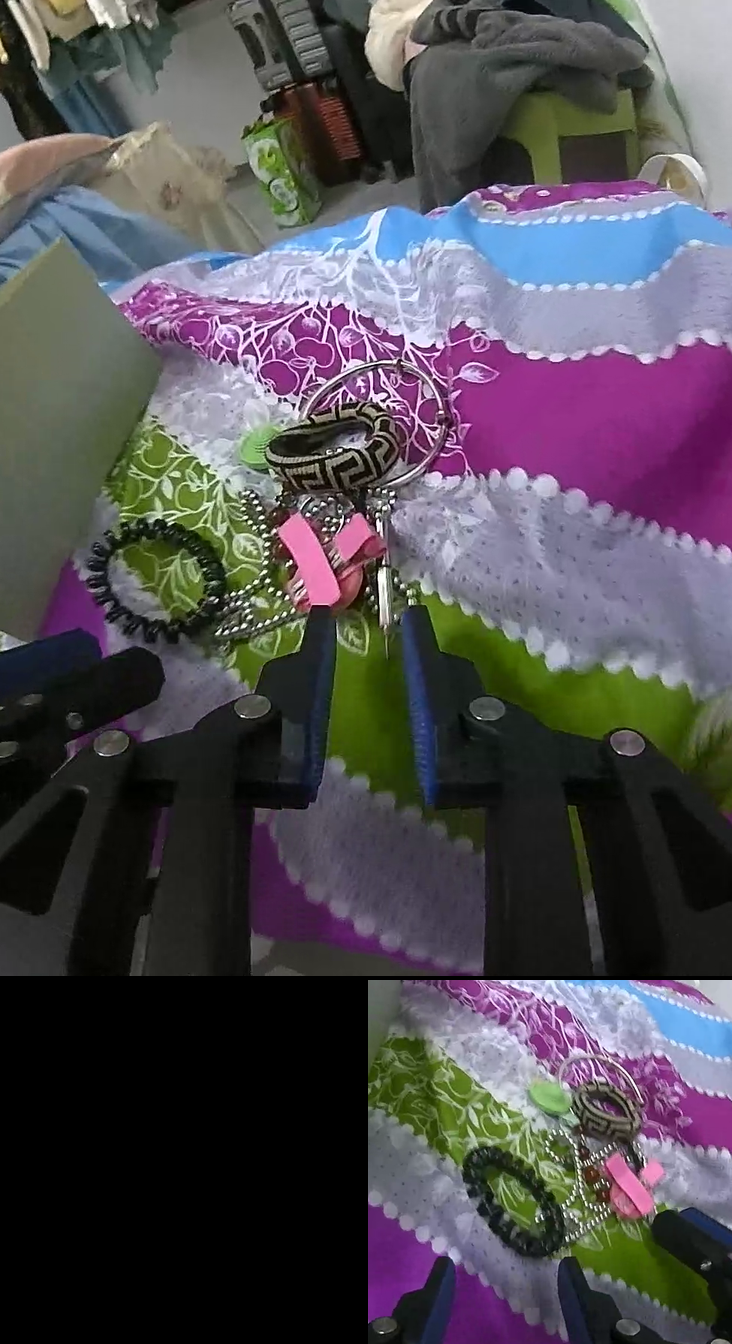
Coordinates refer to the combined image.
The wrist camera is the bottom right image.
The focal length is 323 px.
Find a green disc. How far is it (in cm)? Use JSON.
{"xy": [549, 1098], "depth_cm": 16.9}
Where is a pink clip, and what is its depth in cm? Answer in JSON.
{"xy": [630, 1184], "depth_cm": 15.2}
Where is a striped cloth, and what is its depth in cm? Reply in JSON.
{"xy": [693, 1121], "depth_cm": 16.7}
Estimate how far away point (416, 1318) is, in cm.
8.3
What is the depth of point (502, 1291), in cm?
12.1
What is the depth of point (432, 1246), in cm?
13.1
